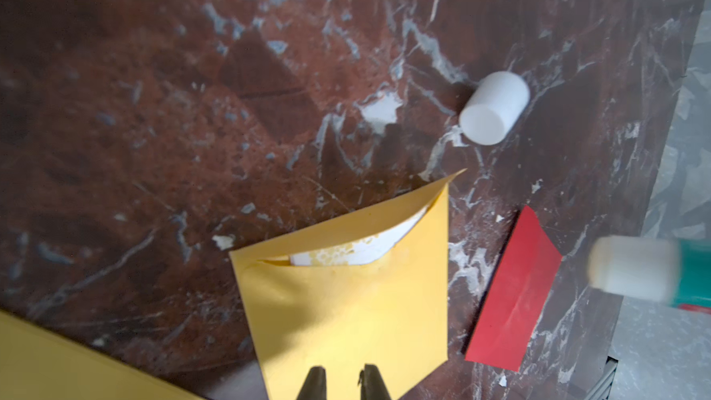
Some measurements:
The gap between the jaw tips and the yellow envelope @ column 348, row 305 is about 3.0 cm.
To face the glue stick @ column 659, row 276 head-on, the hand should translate 10.7 cm right and 3.3 cm up.
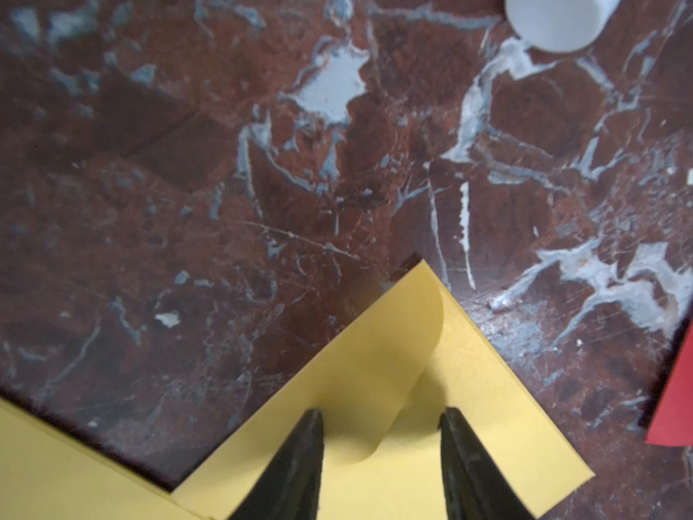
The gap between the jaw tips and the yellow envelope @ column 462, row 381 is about 3.0 cm.
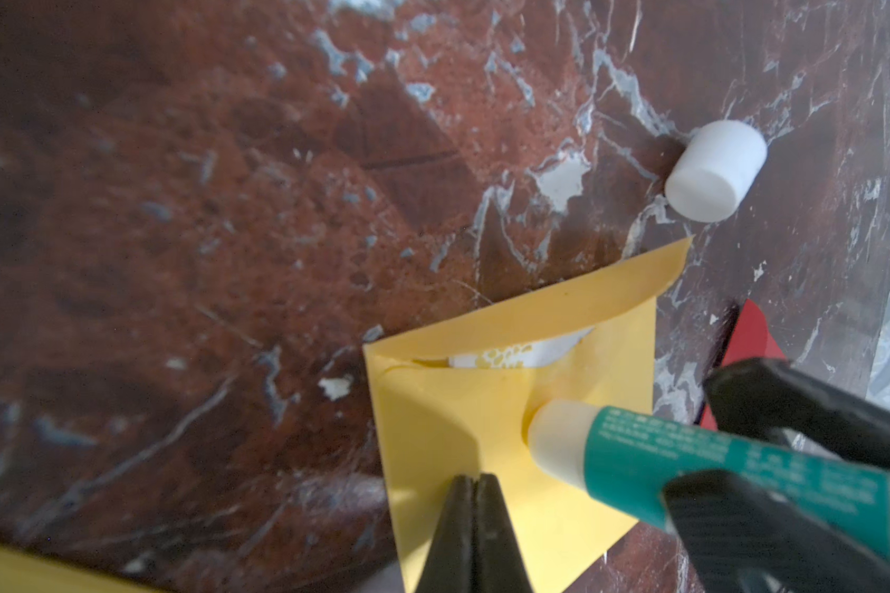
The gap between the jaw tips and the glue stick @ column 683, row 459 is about 5.2 cm.
